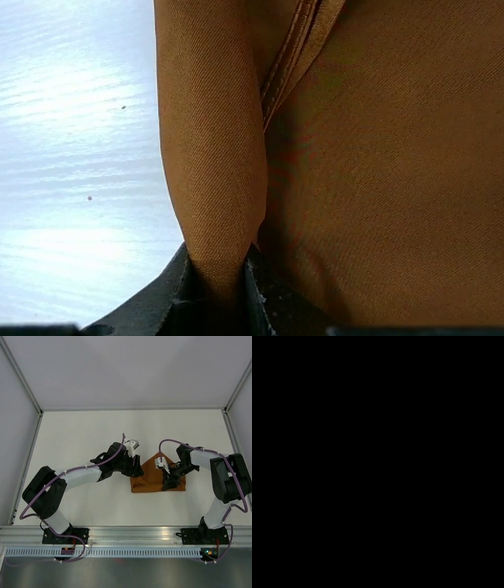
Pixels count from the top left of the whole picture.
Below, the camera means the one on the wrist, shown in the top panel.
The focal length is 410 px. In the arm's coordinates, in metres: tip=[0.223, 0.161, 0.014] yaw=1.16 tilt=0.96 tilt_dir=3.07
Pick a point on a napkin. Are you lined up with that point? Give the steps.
Napkin: at (210, 151)
Going straight down, the gripper lands at: (229, 257)
Gap right in the image ≈ 0.010 m (measured in the arm's xy plane; from this camera angle, the point appears left of the landing spot)
Gap up in the image ≈ 0.036 m
Image right, in the arm's axes = (cos(yaw), sin(yaw)) = (cos(1.16), sin(1.16)) = (0.399, 0.917)
Image up, in the arm's axes = (-sin(yaw), cos(yaw)) = (-0.917, 0.399)
Move = gap right × image right + gap up × image up = 0.010 × (0.399, 0.917) + 0.036 × (-0.917, 0.399) = (-0.029, 0.024) m
Goal = tip + move = (0.223, 0.161) + (-0.029, 0.024) = (0.194, 0.185) m
Length of the move = √((-0.029)² + 0.024²) = 0.038 m
Lined up (within 0.02 m)? 0.038 ≥ 0.02, so no
